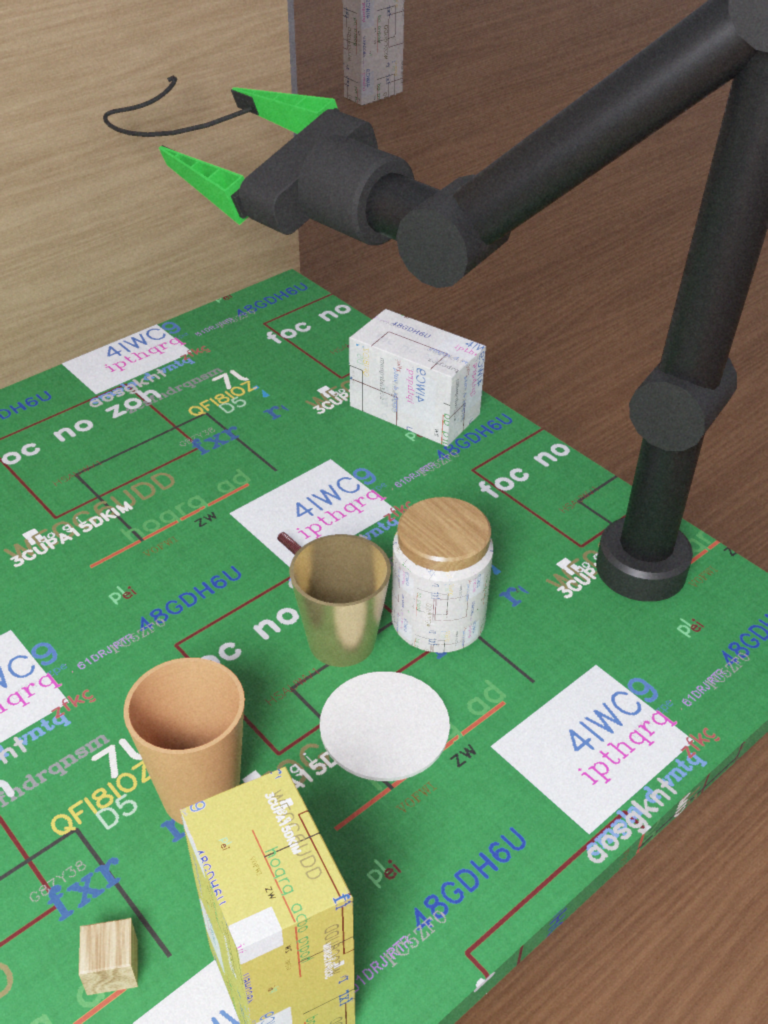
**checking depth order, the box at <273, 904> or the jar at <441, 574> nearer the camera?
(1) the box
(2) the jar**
(1) the box

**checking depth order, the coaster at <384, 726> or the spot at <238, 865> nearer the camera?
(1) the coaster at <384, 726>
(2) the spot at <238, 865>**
(2) the spot at <238, 865>

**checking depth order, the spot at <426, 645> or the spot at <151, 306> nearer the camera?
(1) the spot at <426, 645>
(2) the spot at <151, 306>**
(1) the spot at <426, 645>

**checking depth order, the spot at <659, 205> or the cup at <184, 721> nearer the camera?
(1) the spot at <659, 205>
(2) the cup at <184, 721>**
(2) the cup at <184, 721>

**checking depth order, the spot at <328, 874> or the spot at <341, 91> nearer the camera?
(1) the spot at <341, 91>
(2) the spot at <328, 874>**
(2) the spot at <328, 874>

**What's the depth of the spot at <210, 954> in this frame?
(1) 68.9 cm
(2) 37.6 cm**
(1) 68.9 cm

